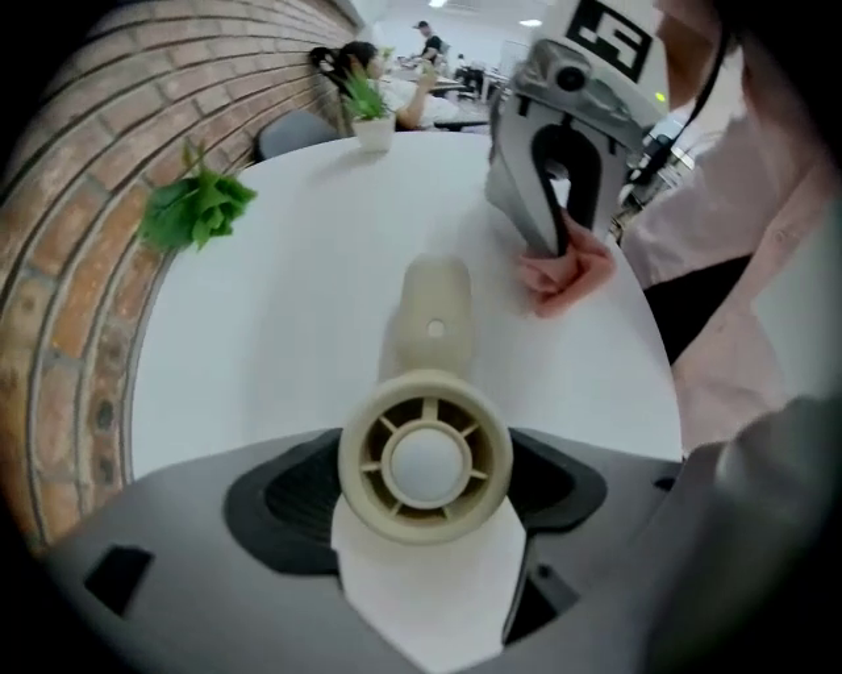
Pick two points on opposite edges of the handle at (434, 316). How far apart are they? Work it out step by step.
Real size ≈ 4.0 cm
Edges: (396, 316), (470, 316)
Apparent size = 470 - 396 = 74 px
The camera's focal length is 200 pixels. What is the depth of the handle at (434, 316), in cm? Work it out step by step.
Depth = focal length · real size / apparent size = 200 · 4.0 / 74 = 10.8 cm
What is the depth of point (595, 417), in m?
0.11
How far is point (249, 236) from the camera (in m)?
0.16
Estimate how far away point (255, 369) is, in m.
0.12
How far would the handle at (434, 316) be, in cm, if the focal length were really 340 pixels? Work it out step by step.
Depth = focal length · real size / apparent size = 340 · 4.0 / 74 = 18.4 cm
